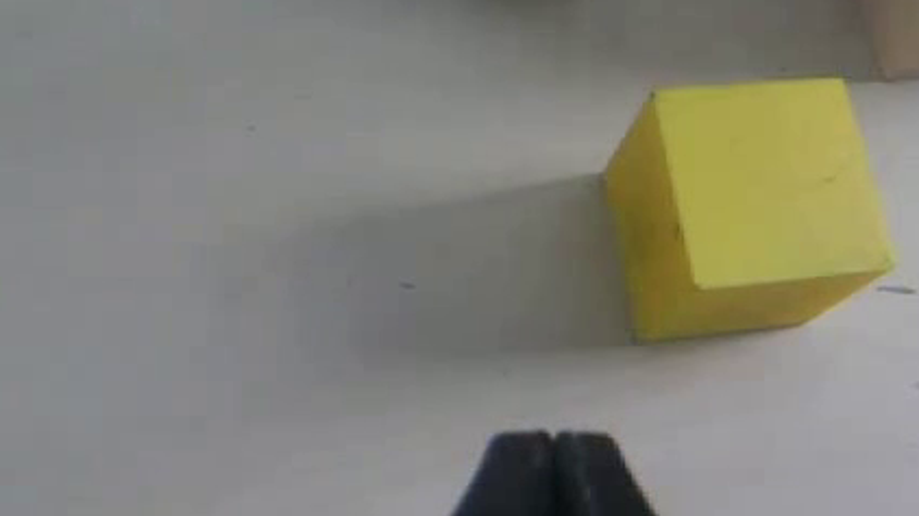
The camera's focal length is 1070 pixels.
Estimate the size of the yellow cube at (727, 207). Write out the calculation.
Physical size ~ 8.0 cm
Opposite edges: (616, 230), (872, 179)
Size in the image = sqrt((872 - 616)**2 + (230 - 179)**2) = 261 px
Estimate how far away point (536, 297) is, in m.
0.336
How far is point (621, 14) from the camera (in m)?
0.380
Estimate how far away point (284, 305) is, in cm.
32.0
